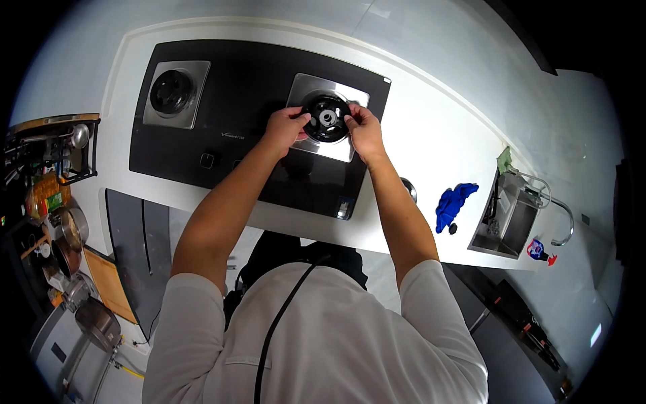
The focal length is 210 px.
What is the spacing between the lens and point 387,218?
1.307 feet

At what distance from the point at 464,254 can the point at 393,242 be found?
2.102 ft

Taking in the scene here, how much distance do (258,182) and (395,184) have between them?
266 millimetres

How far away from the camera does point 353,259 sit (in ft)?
2.44

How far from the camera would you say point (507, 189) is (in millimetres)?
815

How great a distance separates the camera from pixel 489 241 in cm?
95.5

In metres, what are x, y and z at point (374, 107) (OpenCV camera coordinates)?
(0.159, -0.279, 0.486)

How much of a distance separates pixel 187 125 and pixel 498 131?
1.09 meters

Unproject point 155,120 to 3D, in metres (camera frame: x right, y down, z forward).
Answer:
(-0.458, -0.262, 0.421)

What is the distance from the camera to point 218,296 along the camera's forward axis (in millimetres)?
243

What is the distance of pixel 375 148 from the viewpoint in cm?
41.3

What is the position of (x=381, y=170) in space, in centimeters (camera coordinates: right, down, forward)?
(13.7, -8.4, 40.2)

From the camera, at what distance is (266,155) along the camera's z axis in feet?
1.23

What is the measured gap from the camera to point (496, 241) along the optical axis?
965mm

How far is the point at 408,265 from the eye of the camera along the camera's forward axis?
351 mm
